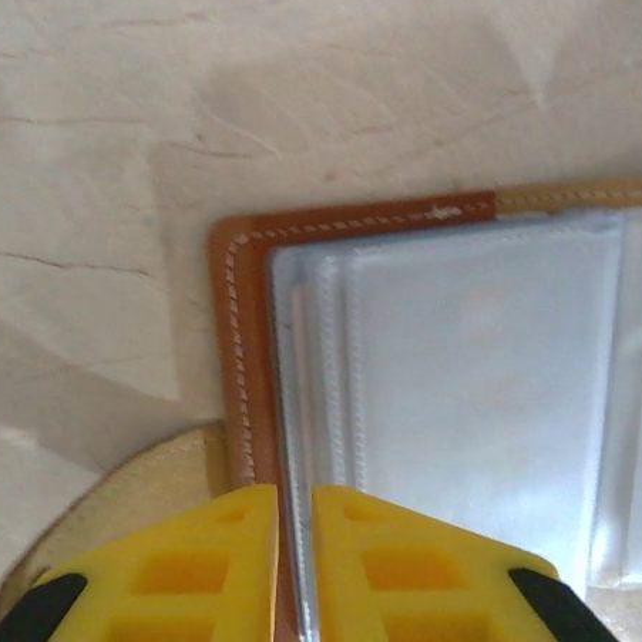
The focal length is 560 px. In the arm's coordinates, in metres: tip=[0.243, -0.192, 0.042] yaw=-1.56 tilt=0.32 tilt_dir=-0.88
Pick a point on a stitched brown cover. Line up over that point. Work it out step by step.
Stitched brown cover: pixel (244, 239)
Spot straight below the gripper: (265, 445)
Offset right in the picture ≈ -0.004 m
Offset up in the picture ≈ 0.043 m
Picture right, in the arm's axes = (cos(yaw), sin(yaw)) = (cos(-1.56), sin(-1.56)) = (0.011, -1.000)
Picture up, in the arm's axes = (-sin(yaw), cos(yaw)) = (1.000, 0.011)
Move = offset right × picture right + offset up × picture up = -0.004 × (0.011, -1.000) + 0.043 × (1.000, 0.011) = (0.043, 0.004) m
Goal = tip + move = (0.243, -0.192) + (0.043, 0.004) = (0.286, -0.188) m
Length of the move = √(0.043² + 0.004²) = 0.043 m
Lined up already (within 0.02 m)? 0.043 ≥ 0.02, so no
